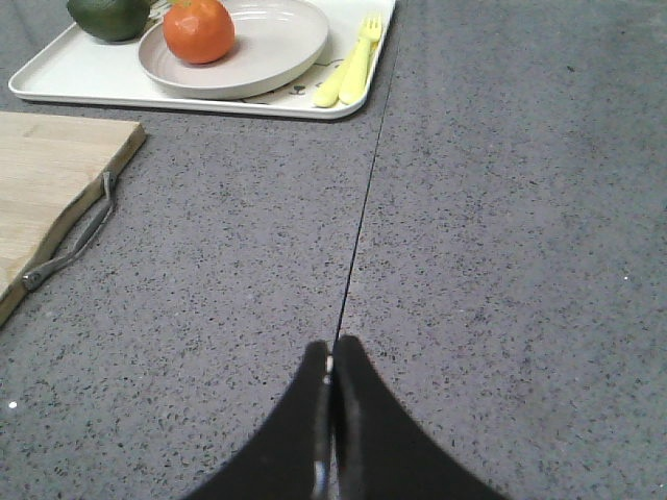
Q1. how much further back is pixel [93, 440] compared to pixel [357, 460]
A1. approximately 8.3 inches

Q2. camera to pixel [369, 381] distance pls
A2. approximately 3.6 inches

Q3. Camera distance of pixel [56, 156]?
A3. approximately 17.2 inches

